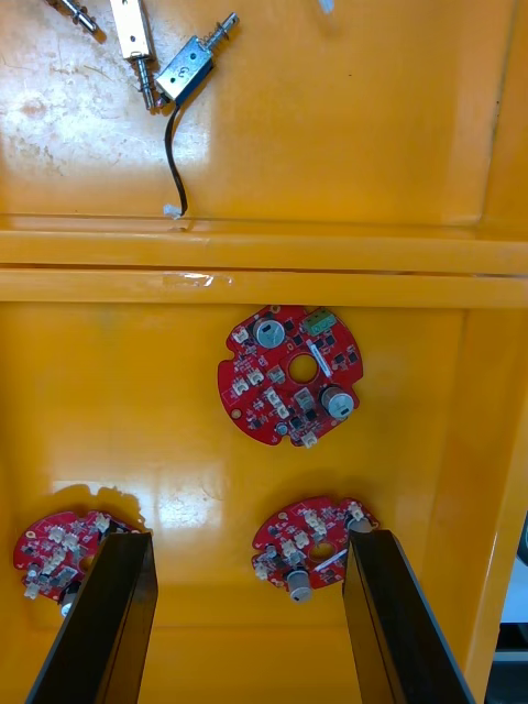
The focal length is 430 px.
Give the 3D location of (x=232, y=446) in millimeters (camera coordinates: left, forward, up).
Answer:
(14, 291, -71)

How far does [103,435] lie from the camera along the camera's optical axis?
286 millimetres

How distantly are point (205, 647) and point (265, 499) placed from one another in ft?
0.433

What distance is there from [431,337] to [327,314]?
0.243 ft

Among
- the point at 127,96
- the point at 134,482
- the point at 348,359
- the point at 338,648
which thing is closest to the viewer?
the point at 127,96

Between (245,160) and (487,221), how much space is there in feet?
0.470

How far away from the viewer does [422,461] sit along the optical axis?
0.300 m

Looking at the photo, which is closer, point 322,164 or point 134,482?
point 322,164

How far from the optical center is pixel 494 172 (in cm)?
24.2

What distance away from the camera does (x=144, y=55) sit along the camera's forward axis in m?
0.214

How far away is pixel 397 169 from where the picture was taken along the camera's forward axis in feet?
0.804

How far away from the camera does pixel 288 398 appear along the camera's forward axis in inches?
10.63

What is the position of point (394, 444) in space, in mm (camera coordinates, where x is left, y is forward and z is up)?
(-96, 295, -71)

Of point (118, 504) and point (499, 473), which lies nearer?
point (499, 473)

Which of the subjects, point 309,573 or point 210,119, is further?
point 309,573

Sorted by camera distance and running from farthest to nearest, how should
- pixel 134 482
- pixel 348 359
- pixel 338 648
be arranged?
pixel 338 648 > pixel 134 482 > pixel 348 359

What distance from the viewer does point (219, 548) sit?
315 millimetres

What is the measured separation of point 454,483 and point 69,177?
0.305 meters

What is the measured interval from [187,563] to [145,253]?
9.45 inches

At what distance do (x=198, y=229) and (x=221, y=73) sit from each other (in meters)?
0.087

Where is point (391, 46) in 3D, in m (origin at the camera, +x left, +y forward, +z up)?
(-0.073, 0.227, 0.157)

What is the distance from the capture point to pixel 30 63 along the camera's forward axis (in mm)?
225

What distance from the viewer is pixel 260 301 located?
200mm
